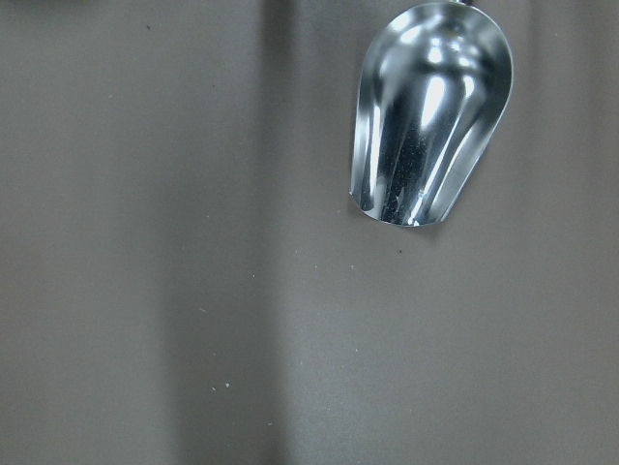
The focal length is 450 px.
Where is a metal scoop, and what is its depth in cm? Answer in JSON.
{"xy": [435, 87], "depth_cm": 30.7}
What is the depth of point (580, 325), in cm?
33.5
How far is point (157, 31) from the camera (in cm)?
33.4
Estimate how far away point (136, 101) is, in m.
0.337
